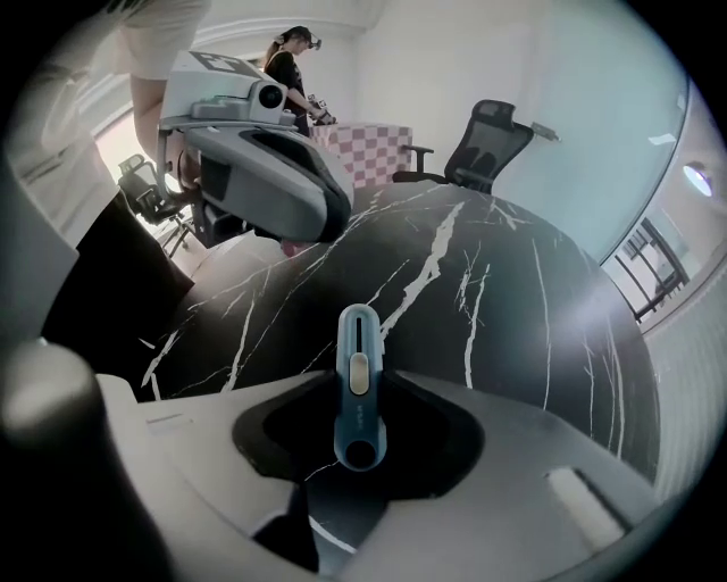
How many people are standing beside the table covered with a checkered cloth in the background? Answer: One person is standing beside the checkered table.
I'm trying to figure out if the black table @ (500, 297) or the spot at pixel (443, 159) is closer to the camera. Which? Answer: The black table @ (500, 297).
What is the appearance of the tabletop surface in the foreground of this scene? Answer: Black with white marble-like veins
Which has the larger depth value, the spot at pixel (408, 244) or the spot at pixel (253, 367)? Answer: The spot at pixel (408, 244).
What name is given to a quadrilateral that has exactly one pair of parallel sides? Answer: A trapezoid (or trapezium)
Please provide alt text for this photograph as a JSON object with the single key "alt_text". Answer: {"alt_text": "Fisheye view from a gripper holding a blue utility cutter over a dark, marble-patterned table, with another gripper device, office chairs and a person in the background."}
